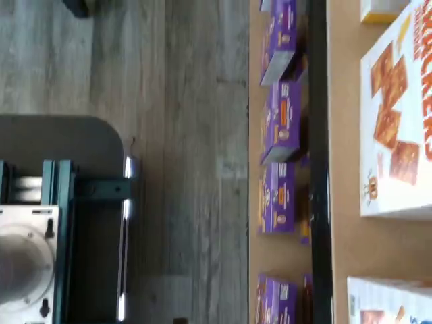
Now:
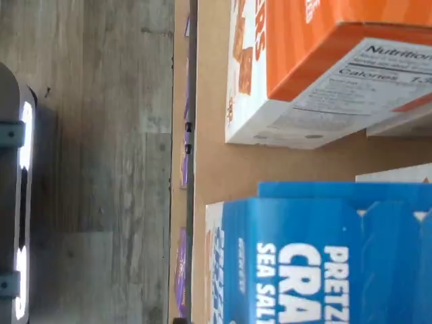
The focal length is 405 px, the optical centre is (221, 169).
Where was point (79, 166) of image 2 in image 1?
[160, 211]
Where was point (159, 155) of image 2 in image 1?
[234, 200]
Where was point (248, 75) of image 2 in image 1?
[412, 168]
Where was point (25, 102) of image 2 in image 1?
[126, 160]
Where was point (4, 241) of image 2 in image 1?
[108, 289]
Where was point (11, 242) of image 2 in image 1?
[114, 290]
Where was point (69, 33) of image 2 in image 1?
[151, 87]
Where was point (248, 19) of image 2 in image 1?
[407, 114]
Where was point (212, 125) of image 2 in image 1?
[348, 200]
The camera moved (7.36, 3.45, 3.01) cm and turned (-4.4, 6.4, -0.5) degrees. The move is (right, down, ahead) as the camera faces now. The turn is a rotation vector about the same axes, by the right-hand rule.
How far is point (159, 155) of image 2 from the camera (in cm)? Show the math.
Same point in image 1: (234, 200)
Lens distortion: small
With the camera's turn undone = (234, 200) rotated by (4.4, -6.4, 0.5) degrees = (189, 169)
Shift in x = 189 - 159 = 30 px
Pixels from centre = 189 - 221 = -32 px
Depth = (focal length × move right - pixels from centre × move ahead) / shift = (405 × 7.36 - (-32) × 3.01) / 30 = (2980.8 - (-96.32)) / 30 = 3077.12 / 30 = 102.6 cm
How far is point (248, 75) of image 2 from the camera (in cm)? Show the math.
Same point in image 1: (412, 168)
Lens distortion: small
With the camera's turn undone = (412, 168) rotated by (4.4, -6.4, 0.5) degrees = (360, 139)
Shift in x = 360 - 248 = 112 px
Pixels from centre = 360 - 221 = 139 px
Depth = (focal length × move right - pixels from centre × move ahead) / shift = (405 × 7.36 - 139 × 3.01) / 112 = (2980.8 - 418.39) / 112 = 2562.41 / 112 = 22.9 cm
